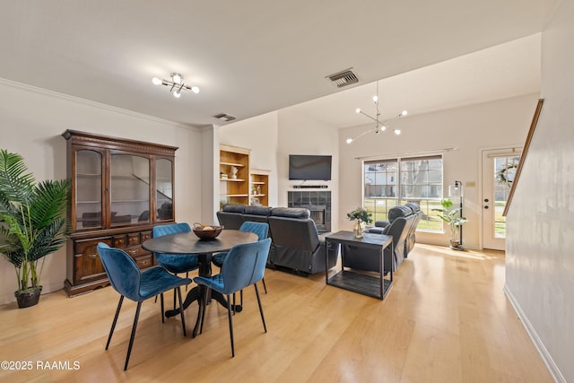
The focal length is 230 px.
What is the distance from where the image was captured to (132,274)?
65.5 inches

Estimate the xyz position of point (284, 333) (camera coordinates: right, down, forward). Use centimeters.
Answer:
(-2, 124, 201)

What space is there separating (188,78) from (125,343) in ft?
8.37

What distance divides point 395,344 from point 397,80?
148 inches

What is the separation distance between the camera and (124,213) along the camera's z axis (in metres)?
3.25

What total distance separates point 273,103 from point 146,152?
2.00 m

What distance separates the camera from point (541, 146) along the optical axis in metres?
1.87

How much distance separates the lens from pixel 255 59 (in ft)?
6.95

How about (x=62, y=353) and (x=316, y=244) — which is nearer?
(x=62, y=353)

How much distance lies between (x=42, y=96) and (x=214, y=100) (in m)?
2.02

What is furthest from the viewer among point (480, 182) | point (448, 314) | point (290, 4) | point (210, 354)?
point (480, 182)

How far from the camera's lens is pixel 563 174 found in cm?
148

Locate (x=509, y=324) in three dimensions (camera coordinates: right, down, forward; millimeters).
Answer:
(2058, 1226, 2119)

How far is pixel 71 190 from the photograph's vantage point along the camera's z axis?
279 centimetres

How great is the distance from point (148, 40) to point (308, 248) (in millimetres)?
2749

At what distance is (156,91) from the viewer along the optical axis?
2.75m

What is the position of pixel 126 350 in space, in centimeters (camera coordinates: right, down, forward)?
(-127, 126, 182)

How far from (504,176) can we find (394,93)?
2810 mm

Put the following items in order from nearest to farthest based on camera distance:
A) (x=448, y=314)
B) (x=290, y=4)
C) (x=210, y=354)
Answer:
(x=290, y=4) → (x=210, y=354) → (x=448, y=314)

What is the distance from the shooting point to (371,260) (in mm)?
3258

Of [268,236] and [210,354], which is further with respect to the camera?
[268,236]

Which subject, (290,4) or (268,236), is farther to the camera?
(268,236)

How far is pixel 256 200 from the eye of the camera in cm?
539
